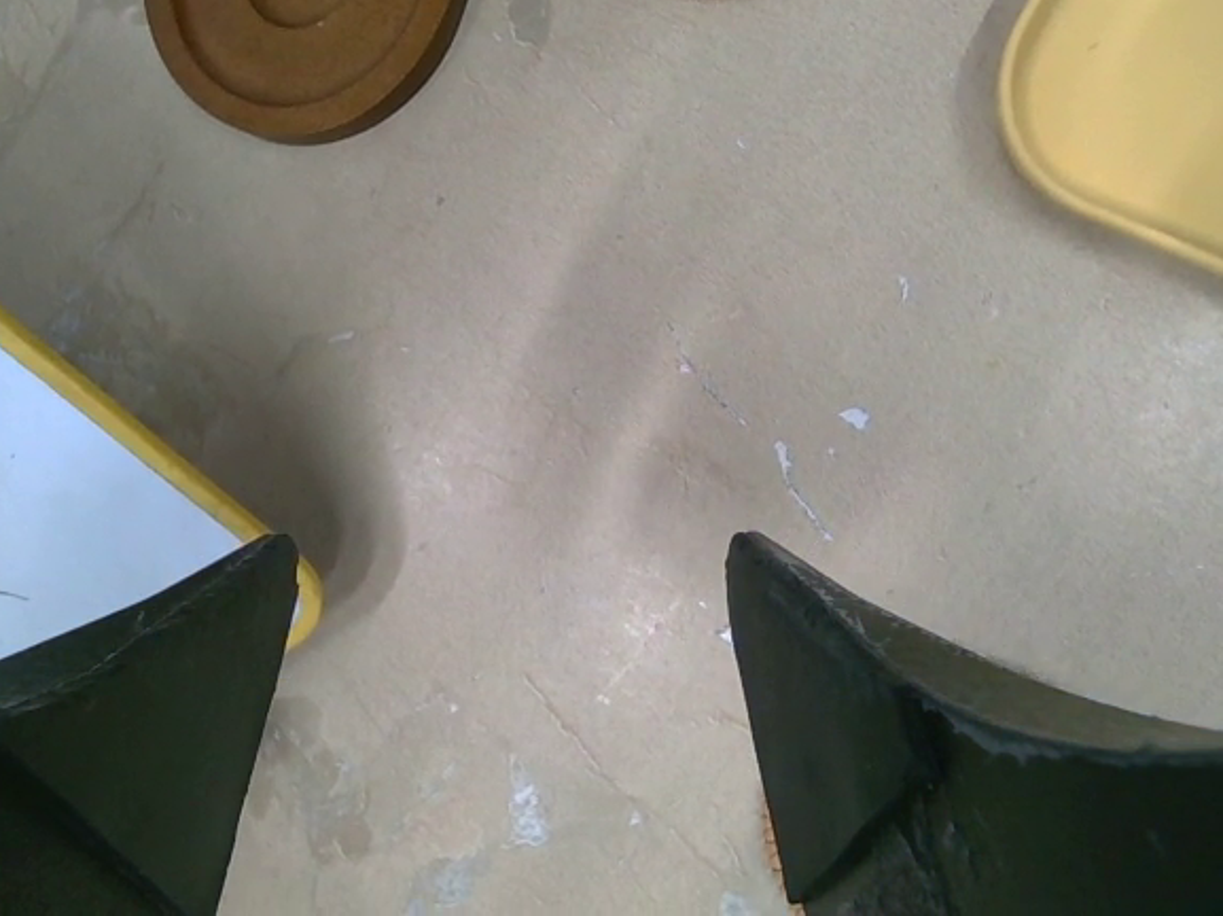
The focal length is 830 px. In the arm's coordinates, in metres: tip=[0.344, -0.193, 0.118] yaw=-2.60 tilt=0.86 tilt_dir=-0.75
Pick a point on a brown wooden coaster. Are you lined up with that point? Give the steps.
Brown wooden coaster: pixel (302, 13)
Where the gripper would land if lowered straight down: (626, 494)
Error right in the image: about -0.100 m
Error up in the image: about 0.148 m
Image right, in the arm's axes = (cos(yaw), sin(yaw)) = (cos(-2.60), sin(-2.60)) = (-0.857, -0.516)
Image up, in the arm's axes = (-sin(yaw), cos(yaw)) = (0.516, -0.857)
Move = error right * image right + error up * image up = -0.100 * (-0.857, -0.516) + 0.148 * (0.516, -0.857) = (0.162, -0.075) m
New position = tip + move = (0.344, -0.193) + (0.162, -0.075) = (0.506, -0.268) m
Distance to move = sqrt(0.162^2 + (-0.075)^2) = 0.179 m
Lined up (within 0.02 m)? 0.179 >= 0.02, so no
